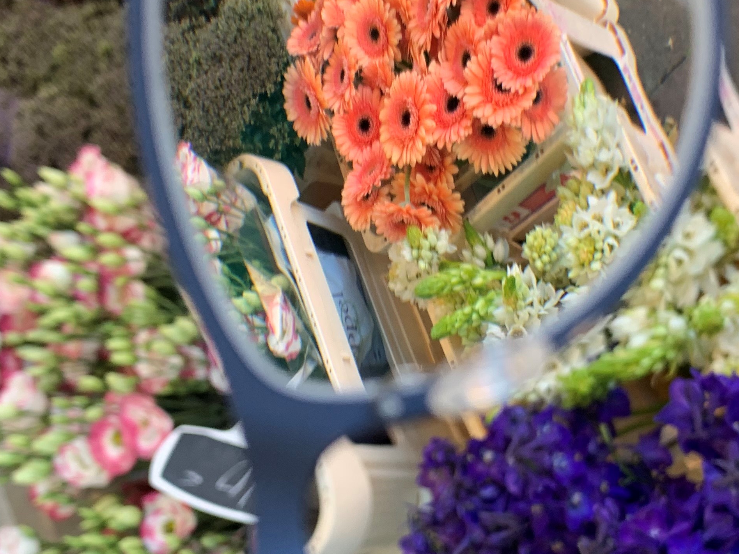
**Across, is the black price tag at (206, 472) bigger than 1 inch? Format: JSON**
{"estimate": true}

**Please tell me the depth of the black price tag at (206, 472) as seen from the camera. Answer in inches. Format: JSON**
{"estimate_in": 29.5}

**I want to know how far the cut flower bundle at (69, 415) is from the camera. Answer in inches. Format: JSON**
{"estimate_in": 32.4}

